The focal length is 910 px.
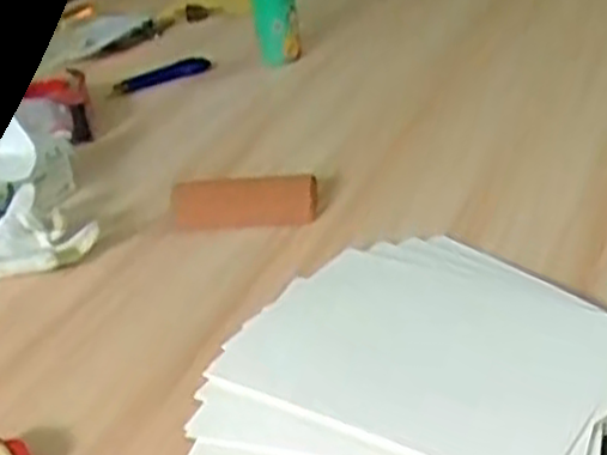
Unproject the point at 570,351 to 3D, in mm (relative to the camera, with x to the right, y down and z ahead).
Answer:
(230, 107, 770)

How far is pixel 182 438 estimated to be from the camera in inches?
27.19

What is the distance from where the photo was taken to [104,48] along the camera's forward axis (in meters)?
1.534

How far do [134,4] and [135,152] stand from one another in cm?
43.5

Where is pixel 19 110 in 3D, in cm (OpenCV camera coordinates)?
(-36.9, -15.2, 121.8)

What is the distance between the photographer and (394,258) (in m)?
0.836

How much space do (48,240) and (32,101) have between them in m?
0.344

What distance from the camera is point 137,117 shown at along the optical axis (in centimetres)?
128.1

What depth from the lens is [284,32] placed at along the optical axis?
1.341 m

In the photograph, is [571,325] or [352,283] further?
[352,283]

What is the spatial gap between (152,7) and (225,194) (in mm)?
779

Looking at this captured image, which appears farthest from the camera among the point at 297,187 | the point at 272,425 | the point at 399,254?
the point at 297,187

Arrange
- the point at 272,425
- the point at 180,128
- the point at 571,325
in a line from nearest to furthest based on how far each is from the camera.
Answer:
the point at 272,425 < the point at 571,325 < the point at 180,128

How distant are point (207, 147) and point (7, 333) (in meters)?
0.490

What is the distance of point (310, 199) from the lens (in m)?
0.953

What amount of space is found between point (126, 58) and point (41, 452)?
37.81 inches

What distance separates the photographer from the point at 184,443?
68.6cm

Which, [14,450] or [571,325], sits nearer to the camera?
[14,450]

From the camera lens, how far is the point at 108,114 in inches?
50.91

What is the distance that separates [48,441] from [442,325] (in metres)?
0.355

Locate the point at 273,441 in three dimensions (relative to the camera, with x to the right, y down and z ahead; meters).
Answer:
(-0.022, 0.156, 0.664)

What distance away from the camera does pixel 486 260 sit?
80.4cm

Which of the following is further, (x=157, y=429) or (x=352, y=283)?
(x=352, y=283)
